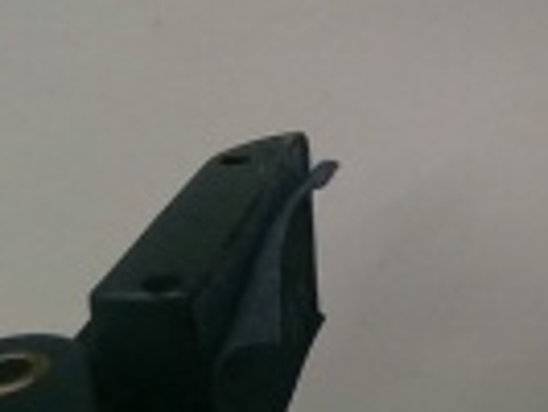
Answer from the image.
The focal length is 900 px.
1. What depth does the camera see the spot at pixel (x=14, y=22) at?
9.4 inches
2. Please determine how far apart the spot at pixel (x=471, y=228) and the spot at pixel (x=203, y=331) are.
4.3 inches
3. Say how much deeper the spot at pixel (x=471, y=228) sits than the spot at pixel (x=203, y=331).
4.0 inches
